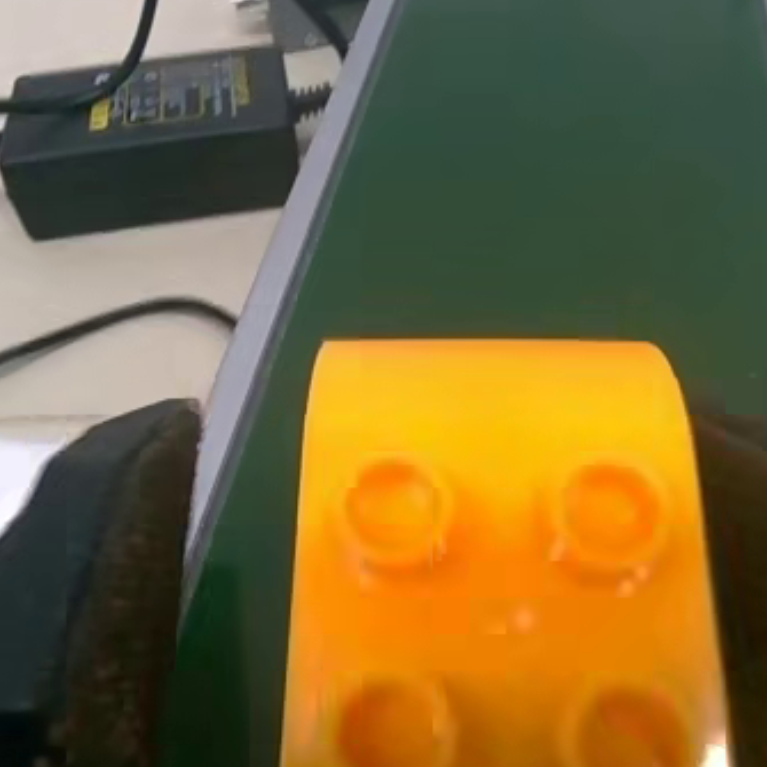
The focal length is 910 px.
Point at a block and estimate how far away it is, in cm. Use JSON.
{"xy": [500, 610], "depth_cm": 7.5}
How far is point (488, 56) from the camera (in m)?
0.207
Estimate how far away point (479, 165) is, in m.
0.177
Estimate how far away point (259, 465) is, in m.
0.126
